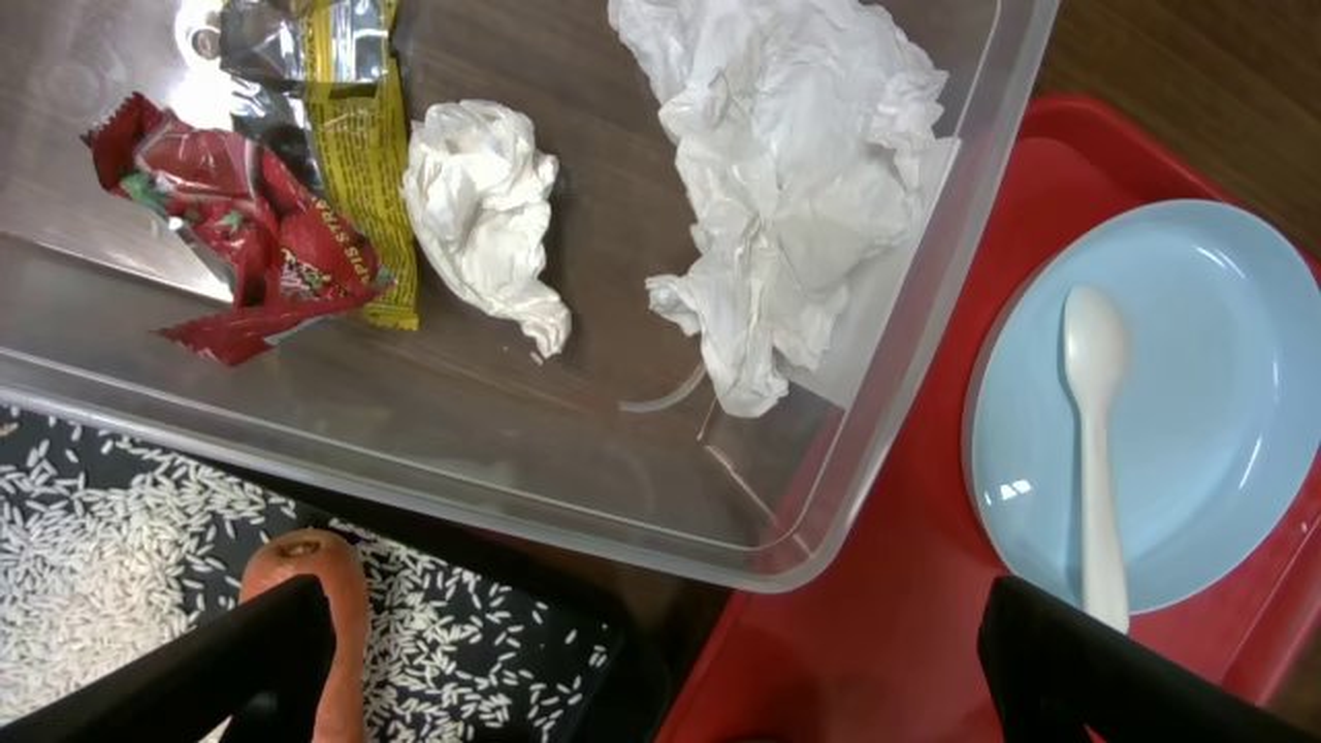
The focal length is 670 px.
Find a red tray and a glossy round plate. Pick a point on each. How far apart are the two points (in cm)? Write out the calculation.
Red tray: at (836, 661), depth ≈ 30.2 cm
Glossy round plate: at (1208, 281), depth ≈ 30.1 cm
Difference across the image ≈ 24.1 cm
Depth difference = 30.2 - 30.1 = 0.1 cm
Distance = √(difference across the image² + depth difference²) = √(24.1² + 0.1²) = 24.1 cm
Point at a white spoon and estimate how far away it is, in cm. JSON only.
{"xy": [1094, 327], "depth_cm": 28.8}
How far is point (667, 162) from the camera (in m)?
0.250
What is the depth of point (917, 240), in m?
0.183
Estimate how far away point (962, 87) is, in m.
0.179
